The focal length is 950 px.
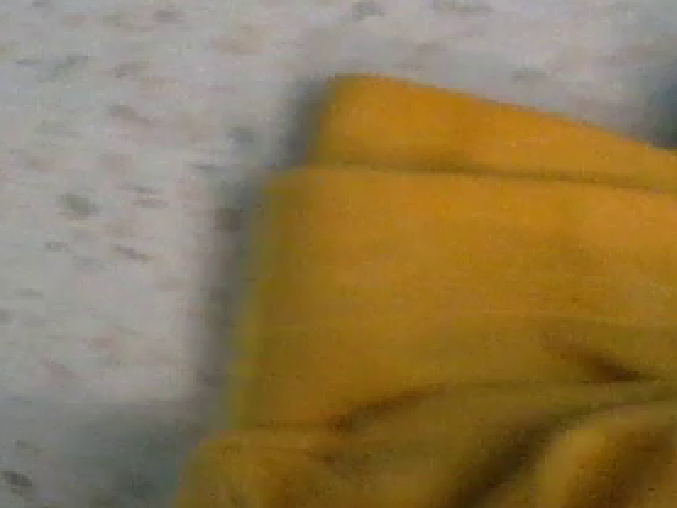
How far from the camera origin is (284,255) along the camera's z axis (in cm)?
12.7

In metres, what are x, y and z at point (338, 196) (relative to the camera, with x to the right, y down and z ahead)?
(0.000, -0.008, 0.129)

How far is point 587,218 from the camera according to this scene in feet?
0.477

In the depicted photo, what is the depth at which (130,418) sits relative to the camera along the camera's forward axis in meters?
0.128

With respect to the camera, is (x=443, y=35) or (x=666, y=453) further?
(x=443, y=35)

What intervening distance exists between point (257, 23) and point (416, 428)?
6.2 centimetres

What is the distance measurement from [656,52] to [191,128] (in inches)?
3.56

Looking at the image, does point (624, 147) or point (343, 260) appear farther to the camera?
point (624, 147)

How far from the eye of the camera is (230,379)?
136 millimetres

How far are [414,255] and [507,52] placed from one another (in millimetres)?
47

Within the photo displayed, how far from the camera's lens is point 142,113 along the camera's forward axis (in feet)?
0.426

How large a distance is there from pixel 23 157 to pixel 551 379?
0.260 ft

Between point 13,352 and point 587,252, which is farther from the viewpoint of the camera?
point 587,252

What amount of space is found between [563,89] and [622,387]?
54 millimetres

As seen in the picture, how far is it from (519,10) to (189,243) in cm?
7.0

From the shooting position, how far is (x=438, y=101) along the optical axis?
14.2 centimetres

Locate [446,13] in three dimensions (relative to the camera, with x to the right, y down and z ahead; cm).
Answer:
(1.7, -3.8, 15.6)

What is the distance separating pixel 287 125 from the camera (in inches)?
5.56

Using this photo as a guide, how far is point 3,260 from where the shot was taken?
12.0 cm

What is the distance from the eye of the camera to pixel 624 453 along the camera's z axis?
12.7 cm

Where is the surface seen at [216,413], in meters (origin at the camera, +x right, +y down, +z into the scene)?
(-0.018, 0.023, 0.135)
